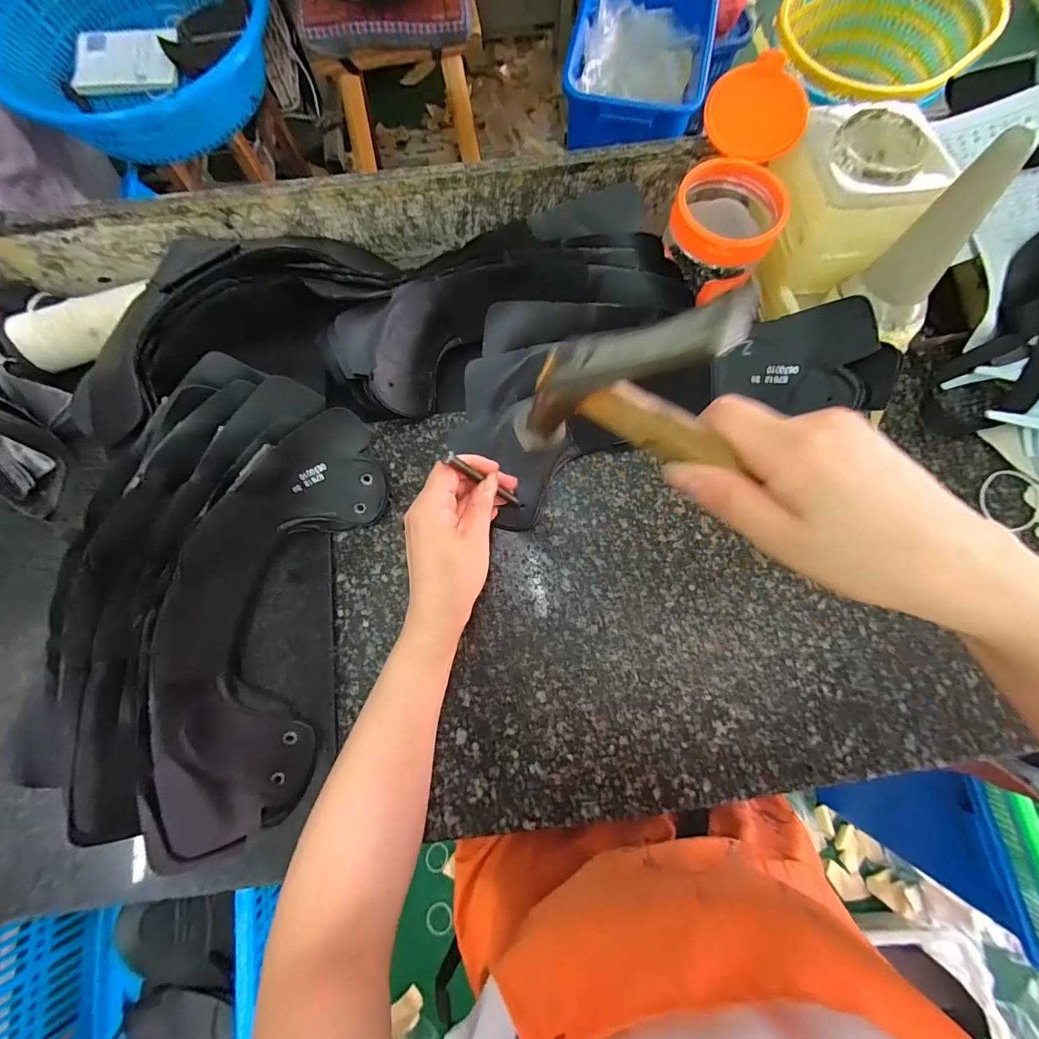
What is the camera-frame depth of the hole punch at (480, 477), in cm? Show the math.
Edges: (445, 456), (518, 505)
True size across the line of sight ≈ 6.7 cm
Apparent size = √((518 - 445)² + (505 - 456)²) = 88 px
Focal length ≈ 450 px
Depth = focal length × true size / apparent size = 450 × 6.7 / 88 = 34.3 cm
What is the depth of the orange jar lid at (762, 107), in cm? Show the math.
Edges: (708, 140), (802, 86)
True size across the line of sight ≈ 8.5 cm
Apparent size = √((802 - 708)² + (140 - 86)²) = 108 px
Depth = focal length × true size / apparent size = 450 × 8.5 / 108 = 35.4 cm
